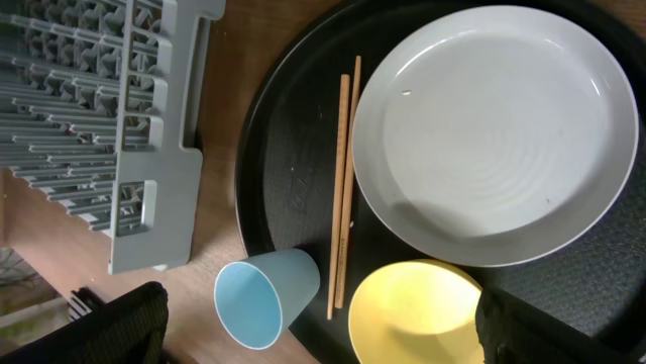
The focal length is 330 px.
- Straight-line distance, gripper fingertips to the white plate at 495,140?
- 8.4 in
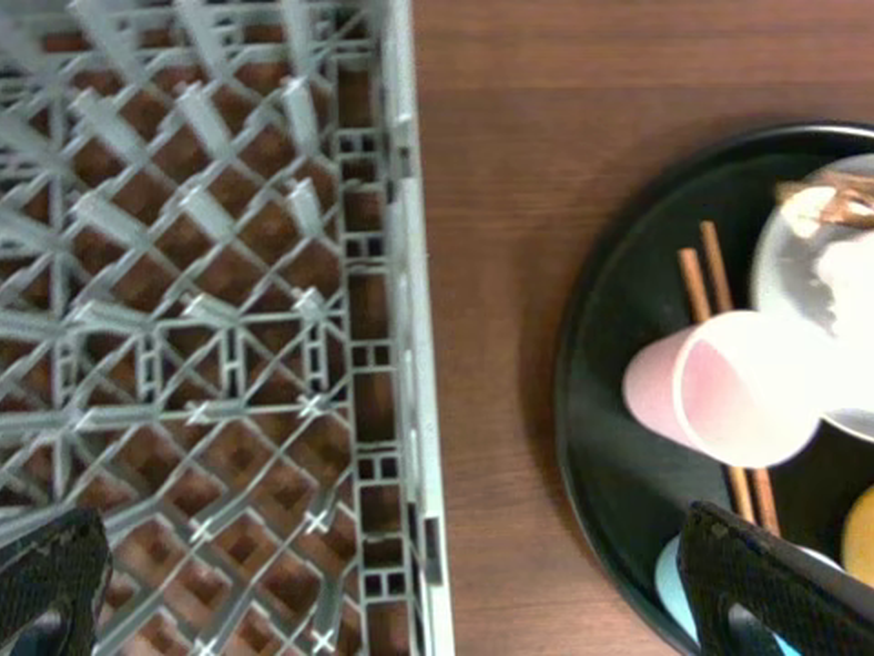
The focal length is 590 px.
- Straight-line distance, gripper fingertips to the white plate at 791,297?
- 15.3 in
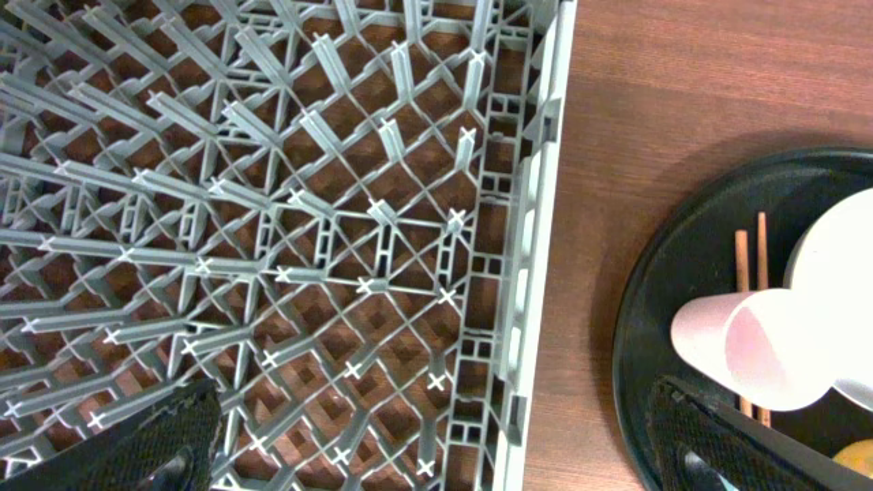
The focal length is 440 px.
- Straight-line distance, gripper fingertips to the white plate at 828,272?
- 16.8 in
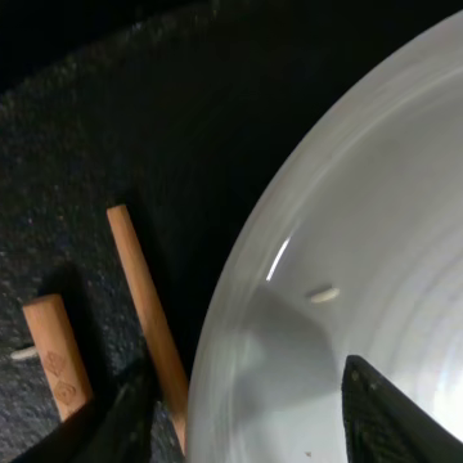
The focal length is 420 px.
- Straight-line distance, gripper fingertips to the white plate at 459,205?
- 2.6 in
